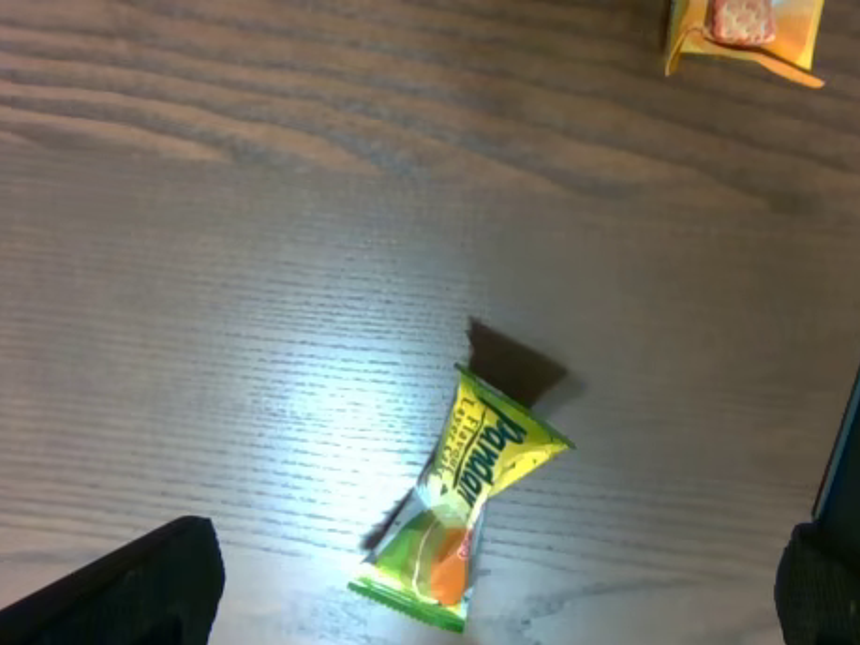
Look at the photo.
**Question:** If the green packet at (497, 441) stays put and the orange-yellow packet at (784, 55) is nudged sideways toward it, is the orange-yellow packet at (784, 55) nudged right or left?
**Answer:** Left

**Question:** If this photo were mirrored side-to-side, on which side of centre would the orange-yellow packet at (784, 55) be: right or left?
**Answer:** Left

